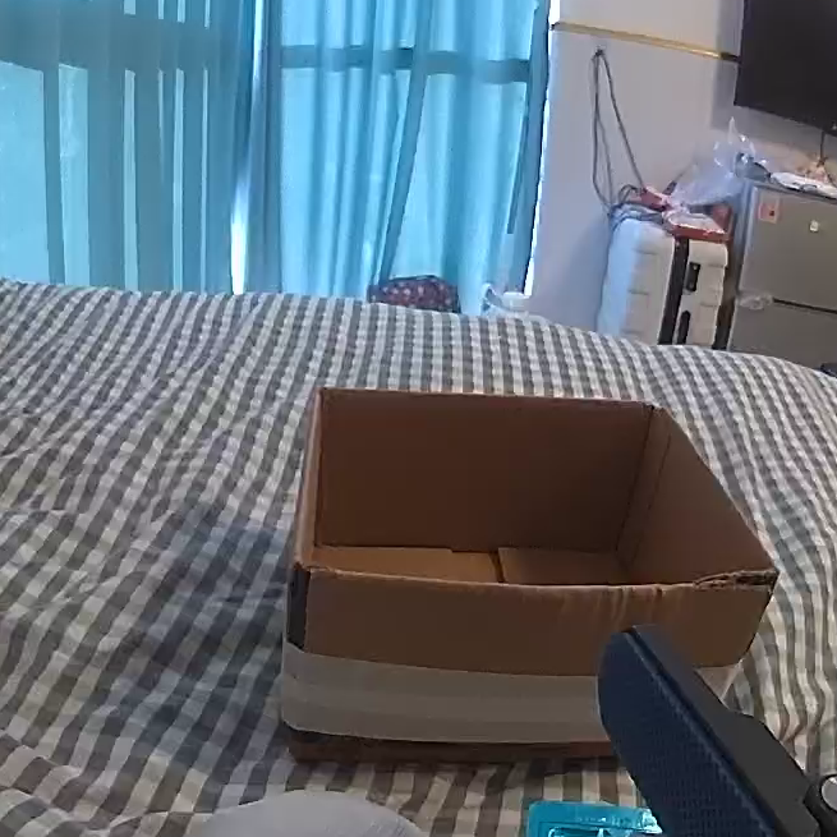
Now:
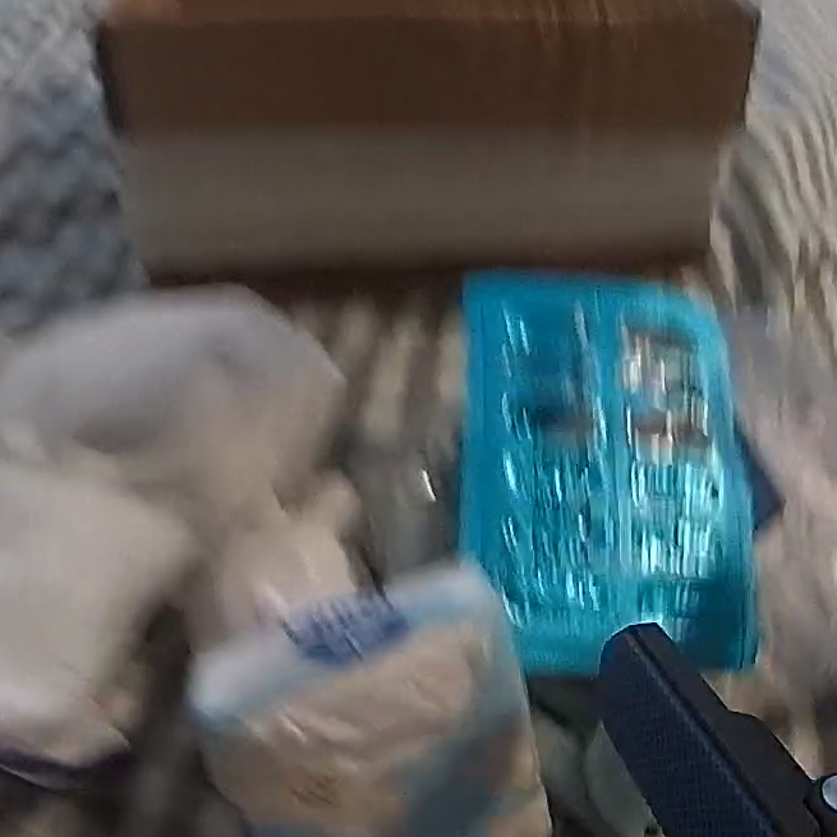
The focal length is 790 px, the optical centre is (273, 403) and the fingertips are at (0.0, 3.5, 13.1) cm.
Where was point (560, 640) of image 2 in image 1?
out of view
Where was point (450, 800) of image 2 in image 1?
out of view
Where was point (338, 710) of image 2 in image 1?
out of view
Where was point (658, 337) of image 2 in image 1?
out of view
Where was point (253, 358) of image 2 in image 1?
out of view
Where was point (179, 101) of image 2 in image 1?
[348, 637]
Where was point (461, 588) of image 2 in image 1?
out of view
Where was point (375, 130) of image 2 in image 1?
[482, 671]
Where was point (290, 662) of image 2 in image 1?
out of view
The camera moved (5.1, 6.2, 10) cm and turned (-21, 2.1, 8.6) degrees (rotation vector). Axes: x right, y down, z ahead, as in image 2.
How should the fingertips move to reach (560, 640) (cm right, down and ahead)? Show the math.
Match in image 1: out of view, so can't triangulate
Depth ≈ 14.0 cm
Right of the camera ≈ 5.5 cm
Down from the camera ≈ 4.6 cm
From the fingertips = (right, down, depth) - fingertips = (5.5, 4.6, 14.0) - (0.0, 3.5, 13.1) = (5.5, 1.1, 0.9) cm
Is that point where the fingertips would close? no
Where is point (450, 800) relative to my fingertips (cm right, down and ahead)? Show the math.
Match in image 1: out of view, so can't triangulate
Depth ≈ 12.2 cm
Right of the camera ≈ 3.1 cm
Down from the camera ≈ 6.9 cm
From the fingertips = (right, down, depth) - fingertips = (3.1, 6.9, 12.2) - (0.0, 3.5, 13.1) = (3.1, 3.4, -0.9) cm
Is that point where the fingertips would close? no
